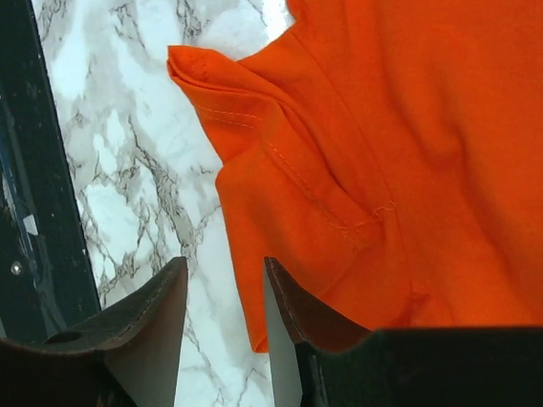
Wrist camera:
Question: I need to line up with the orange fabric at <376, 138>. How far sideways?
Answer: It's 7 centimetres to the right.

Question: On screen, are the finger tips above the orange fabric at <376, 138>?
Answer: No.

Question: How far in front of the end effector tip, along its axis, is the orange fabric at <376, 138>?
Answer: Looks like 6 centimetres.

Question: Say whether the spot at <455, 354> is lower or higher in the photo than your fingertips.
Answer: In the photo, the spot at <455, 354> appears lower than the fingertips.

